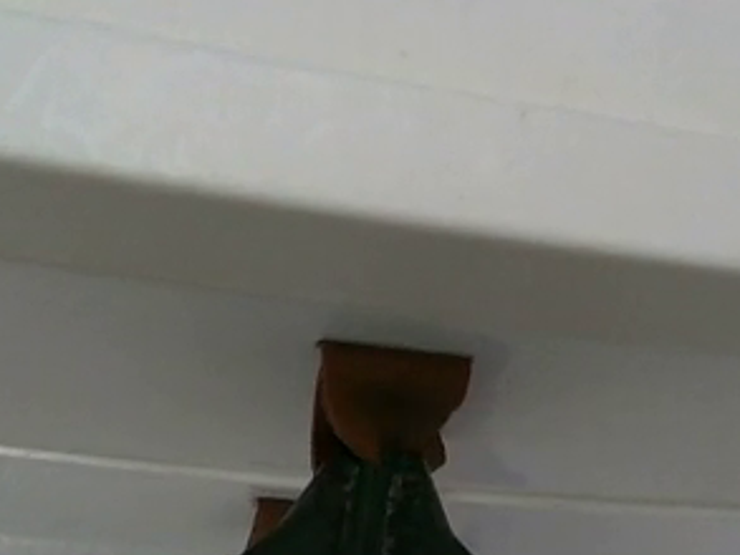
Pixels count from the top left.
Say the depth of the surface at x=160, y=18. (Unit: centimetres) Leave out the unit. 10.7
Please identify which of the surface at x=372, y=356 and the surface at x=112, y=104 is nearest the camera. surface at x=112, y=104
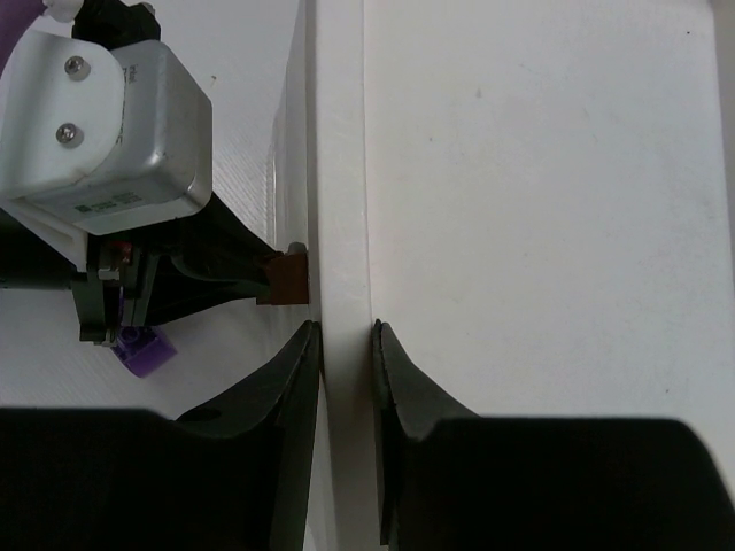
Say the depth of the surface at x=182, y=389. (Unit: centimetres) Leave out the unit. 35.2
Please identify which of the surface at x=215, y=196 and the surface at x=435, y=340 is nearest the camera. surface at x=435, y=340
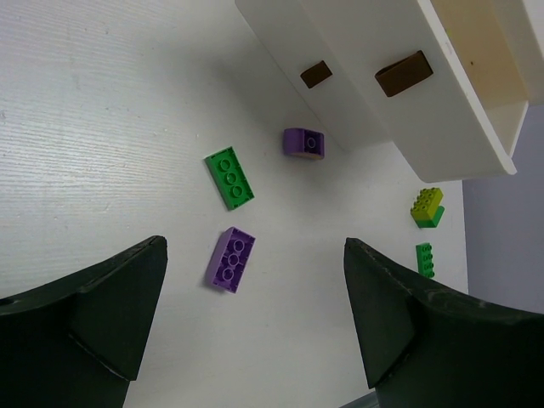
Say the depth of the surface at x=437, y=291. (Unit: centimetres) Leave out the unit. 8.5
Please identify which of the surface at x=122, y=82 and the surface at x=292, y=87 is nearest the camera. surface at x=122, y=82
